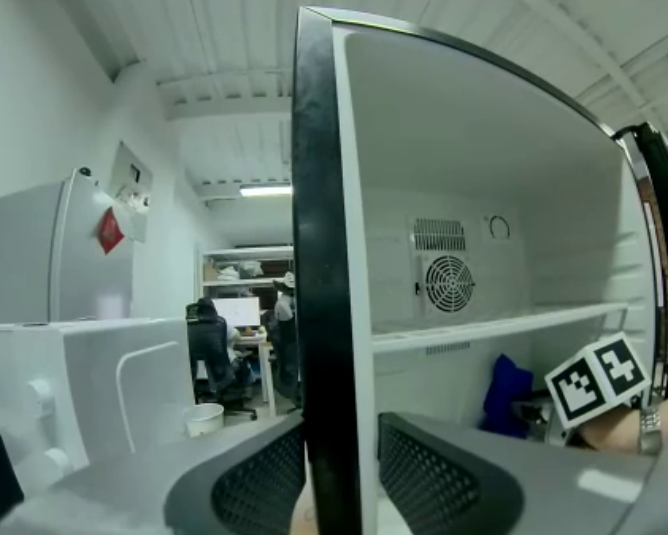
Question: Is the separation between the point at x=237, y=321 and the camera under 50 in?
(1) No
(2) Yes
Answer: 1

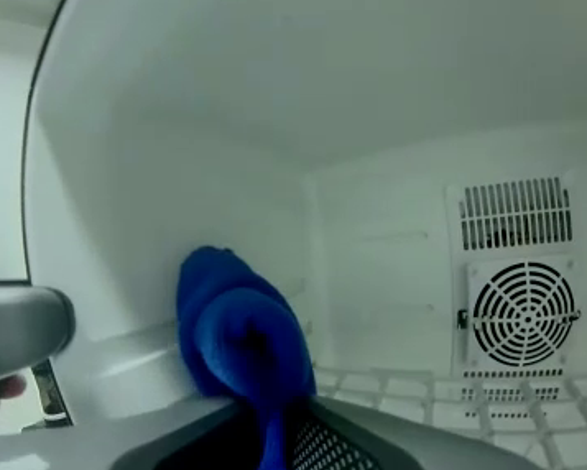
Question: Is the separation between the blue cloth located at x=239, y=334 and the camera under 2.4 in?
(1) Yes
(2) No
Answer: 2

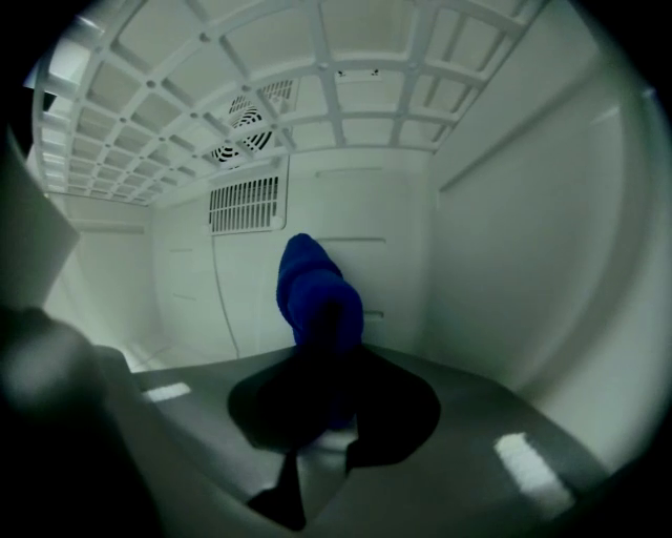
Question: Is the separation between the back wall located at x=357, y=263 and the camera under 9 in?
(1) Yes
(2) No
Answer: 1

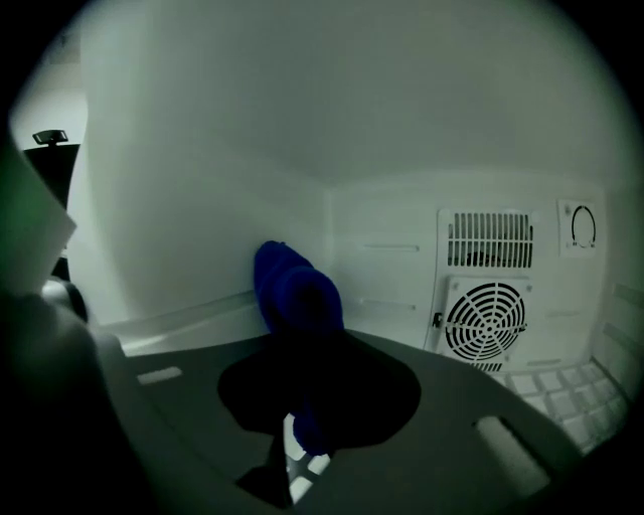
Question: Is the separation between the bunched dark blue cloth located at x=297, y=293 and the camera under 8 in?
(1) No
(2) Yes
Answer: 2

